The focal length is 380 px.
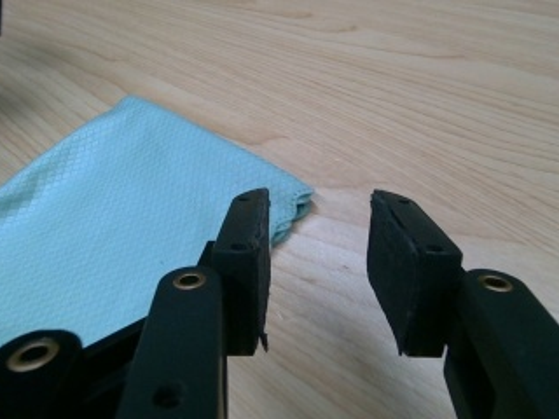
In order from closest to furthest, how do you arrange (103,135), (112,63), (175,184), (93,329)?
1. (93,329)
2. (175,184)
3. (103,135)
4. (112,63)

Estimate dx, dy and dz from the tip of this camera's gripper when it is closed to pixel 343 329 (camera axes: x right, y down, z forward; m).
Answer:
(0.010, 0.032, 0.017)

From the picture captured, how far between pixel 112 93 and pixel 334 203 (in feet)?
0.499

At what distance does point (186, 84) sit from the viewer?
21.8 centimetres

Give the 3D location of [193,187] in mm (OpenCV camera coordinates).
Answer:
(-39, -10, 172)

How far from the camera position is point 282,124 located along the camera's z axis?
188 millimetres

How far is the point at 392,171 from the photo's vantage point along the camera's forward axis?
163 mm

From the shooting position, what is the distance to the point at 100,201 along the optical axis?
17.7cm

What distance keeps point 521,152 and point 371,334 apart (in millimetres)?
104

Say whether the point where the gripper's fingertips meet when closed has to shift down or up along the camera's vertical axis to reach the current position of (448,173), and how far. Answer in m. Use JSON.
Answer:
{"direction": "up", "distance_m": 0.024}

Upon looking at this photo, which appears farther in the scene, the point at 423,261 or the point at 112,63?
the point at 112,63

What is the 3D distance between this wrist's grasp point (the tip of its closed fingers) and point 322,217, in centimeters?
4.4

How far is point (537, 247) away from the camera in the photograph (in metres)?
0.135

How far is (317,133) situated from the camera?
0.182m

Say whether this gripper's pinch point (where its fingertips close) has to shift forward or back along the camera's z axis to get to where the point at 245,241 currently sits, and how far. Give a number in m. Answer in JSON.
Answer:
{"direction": "back", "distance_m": 0.033}

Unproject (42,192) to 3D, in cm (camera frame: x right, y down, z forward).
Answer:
(-11.5, -0.8, 18.6)

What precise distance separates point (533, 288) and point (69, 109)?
24.4 centimetres

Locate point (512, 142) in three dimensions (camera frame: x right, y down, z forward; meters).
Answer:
(0.102, -0.030, 0.163)

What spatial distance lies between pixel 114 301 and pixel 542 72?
0.224 m

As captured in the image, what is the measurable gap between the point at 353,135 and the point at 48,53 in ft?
0.723

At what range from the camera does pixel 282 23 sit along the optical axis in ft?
0.788

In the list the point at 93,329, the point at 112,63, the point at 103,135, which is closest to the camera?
the point at 93,329

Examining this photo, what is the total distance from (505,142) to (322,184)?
83 mm

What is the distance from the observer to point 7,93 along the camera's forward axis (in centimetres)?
23.9

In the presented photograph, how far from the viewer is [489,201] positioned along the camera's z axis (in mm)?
148

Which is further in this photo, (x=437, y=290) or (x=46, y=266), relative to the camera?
(x=46, y=266)

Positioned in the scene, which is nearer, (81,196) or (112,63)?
(81,196)
